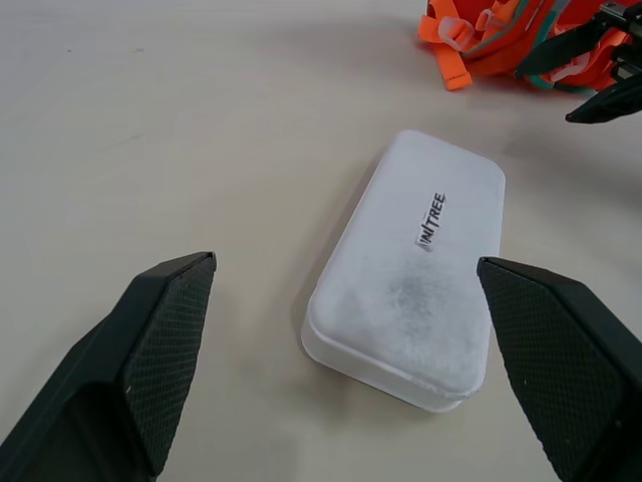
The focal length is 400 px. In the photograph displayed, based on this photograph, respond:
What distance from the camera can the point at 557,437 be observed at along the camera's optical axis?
70mm

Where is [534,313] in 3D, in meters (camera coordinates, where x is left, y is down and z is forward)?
(-0.043, 0.014, 0.078)

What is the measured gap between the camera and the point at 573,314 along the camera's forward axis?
0.068 metres

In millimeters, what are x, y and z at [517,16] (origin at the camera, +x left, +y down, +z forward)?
(-164, -190, 326)

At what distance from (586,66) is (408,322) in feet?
0.997

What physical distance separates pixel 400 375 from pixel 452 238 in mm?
74

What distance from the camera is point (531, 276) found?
78 mm

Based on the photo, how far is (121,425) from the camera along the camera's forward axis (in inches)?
2.36

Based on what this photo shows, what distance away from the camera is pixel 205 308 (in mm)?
96

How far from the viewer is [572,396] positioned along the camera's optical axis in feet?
0.219

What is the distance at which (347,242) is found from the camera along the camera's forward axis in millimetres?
175

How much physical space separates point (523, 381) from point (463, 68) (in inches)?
13.44

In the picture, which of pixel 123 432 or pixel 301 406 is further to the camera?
pixel 301 406

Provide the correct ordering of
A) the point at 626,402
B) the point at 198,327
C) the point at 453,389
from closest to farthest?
the point at 626,402, the point at 198,327, the point at 453,389

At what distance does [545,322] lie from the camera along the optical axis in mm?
75

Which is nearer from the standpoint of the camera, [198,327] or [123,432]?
[123,432]

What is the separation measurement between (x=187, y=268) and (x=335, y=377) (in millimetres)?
99

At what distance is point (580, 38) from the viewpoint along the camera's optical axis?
0.288m

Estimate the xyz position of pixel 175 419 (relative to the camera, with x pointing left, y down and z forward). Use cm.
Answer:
(2.8, 3.3, 7.5)

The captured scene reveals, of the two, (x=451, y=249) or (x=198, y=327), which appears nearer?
(x=198, y=327)

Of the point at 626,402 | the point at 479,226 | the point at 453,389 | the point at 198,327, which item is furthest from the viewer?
the point at 479,226

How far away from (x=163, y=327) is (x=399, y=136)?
0.662 ft
